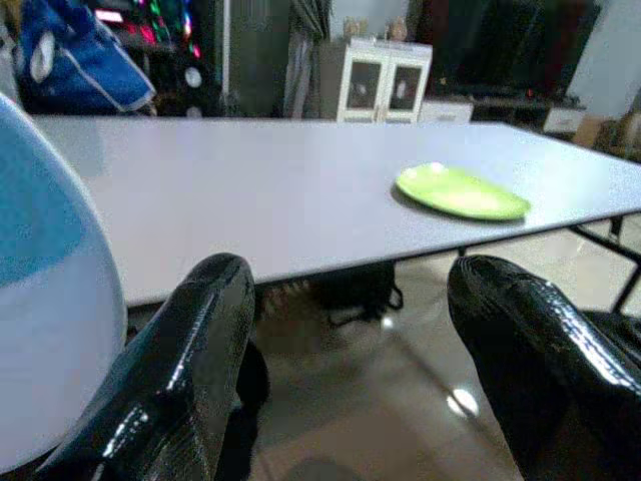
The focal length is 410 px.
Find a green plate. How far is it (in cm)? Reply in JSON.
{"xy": [462, 191], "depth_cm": 64.3}
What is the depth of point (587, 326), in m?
0.065
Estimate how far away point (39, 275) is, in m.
0.152
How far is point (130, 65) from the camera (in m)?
0.956
